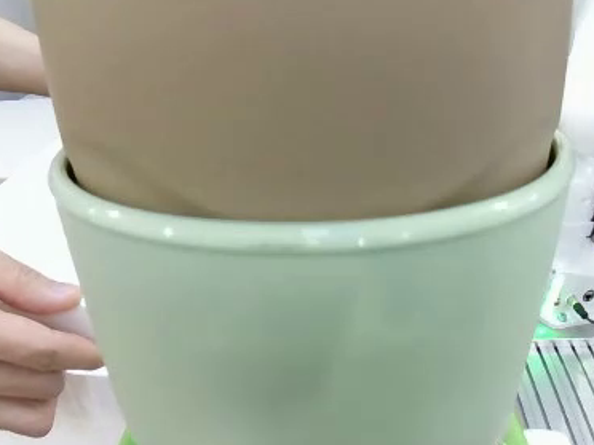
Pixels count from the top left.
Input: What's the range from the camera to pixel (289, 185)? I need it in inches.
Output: 2.4 inches
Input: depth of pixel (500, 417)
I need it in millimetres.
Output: 85 millimetres
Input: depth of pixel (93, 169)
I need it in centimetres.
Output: 6.7 centimetres
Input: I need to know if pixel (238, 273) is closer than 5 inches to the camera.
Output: yep
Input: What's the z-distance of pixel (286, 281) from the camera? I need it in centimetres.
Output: 6.0 centimetres
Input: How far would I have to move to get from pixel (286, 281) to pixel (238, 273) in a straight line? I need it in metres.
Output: 0.005 metres
